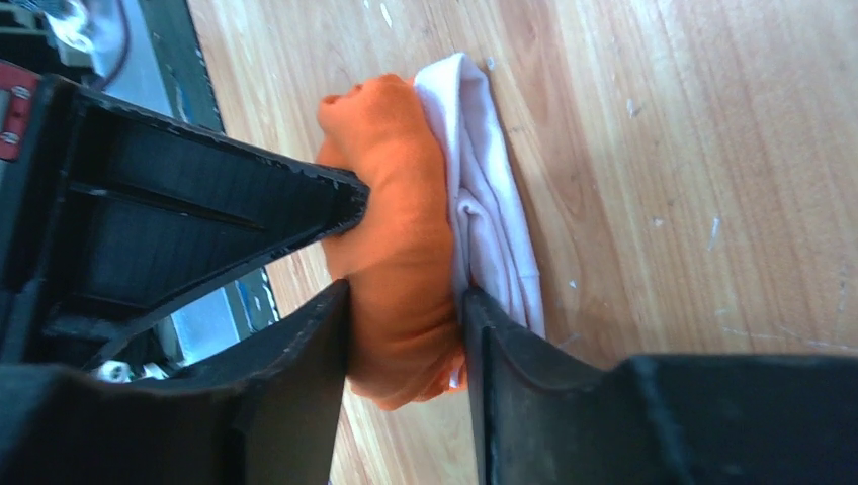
fingertips → the orange fabric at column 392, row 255 (cm): 2.5
